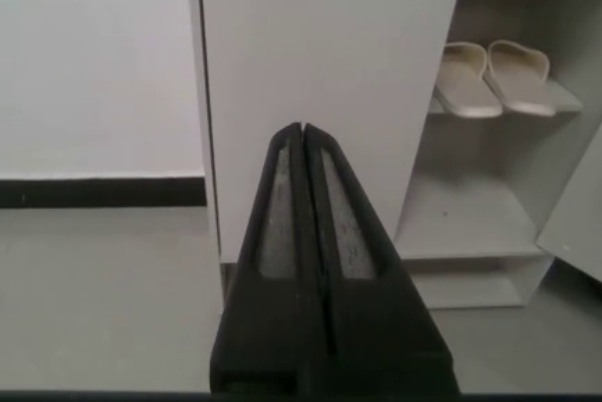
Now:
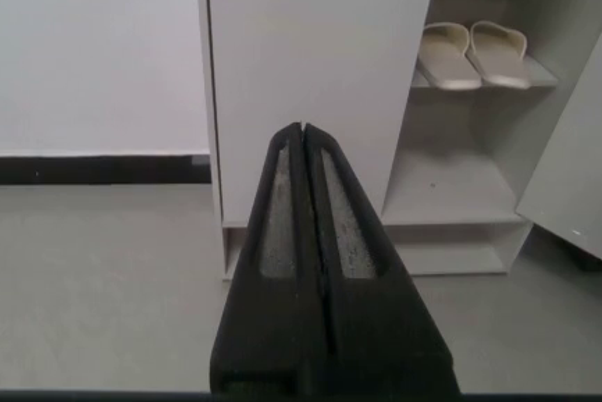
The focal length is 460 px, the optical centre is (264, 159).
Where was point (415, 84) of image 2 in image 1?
[429, 110]
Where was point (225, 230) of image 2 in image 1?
[223, 265]
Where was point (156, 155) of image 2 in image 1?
[150, 178]
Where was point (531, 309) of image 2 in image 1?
[552, 347]
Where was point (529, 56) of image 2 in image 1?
[551, 79]
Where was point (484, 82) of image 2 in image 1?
[505, 109]
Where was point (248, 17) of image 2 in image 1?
[247, 44]
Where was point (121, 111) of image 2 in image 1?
[112, 133]
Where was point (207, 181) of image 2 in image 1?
[203, 202]
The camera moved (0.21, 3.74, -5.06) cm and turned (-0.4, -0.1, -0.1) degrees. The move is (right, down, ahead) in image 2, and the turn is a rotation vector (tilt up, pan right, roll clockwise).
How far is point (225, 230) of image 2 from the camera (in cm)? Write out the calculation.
Same point in image 1: (223, 265)
Lens distortion: small
Without the rotation = (223, 265) rotated by (0.4, 0.1, 0.1) degrees = (224, 262)
Disparity in y = 262 − 230 = 32 px
Pixels from centre = 262 − 159 = 103 px
Depth = (focal length × move down − pixels from centre × move ahead) ÷ disparity = (460 × 3.74 − 103 × (-5.06)) ÷ 32 = (1720.4 − (-521.18)) ÷ 32 = 2241.58 ÷ 32 = 70.0 cm
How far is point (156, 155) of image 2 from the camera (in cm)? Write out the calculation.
Same point in image 1: (150, 178)
Lens distortion: small
Without the rotation = (150, 178) rotated by (0.4, 0.1, 0.1) degrees = (151, 175)
Disparity in y = 175 − 155 = 20 px
Pixels from centre = 175 − 159 = 16 px
Depth = (focal length × move down − pixels from centre × move ahead) ÷ disparity = (460 × 3.74 − 16 × (-5.06)) ÷ 20 = (1720.4 − (-80.96)) ÷ 20 = 1801.36 ÷ 20 = 90.1 cm
